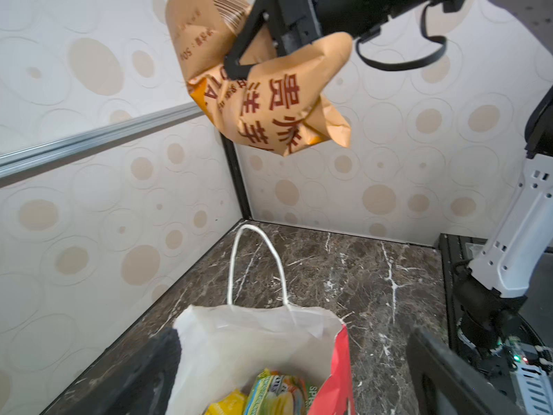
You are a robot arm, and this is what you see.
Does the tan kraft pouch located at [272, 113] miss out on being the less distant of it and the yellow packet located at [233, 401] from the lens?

no

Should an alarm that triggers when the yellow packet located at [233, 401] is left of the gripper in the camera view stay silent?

no

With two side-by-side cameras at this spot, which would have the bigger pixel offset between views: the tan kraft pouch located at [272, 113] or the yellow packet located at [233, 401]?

the tan kraft pouch

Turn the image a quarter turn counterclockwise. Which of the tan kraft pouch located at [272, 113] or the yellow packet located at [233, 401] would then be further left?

the tan kraft pouch

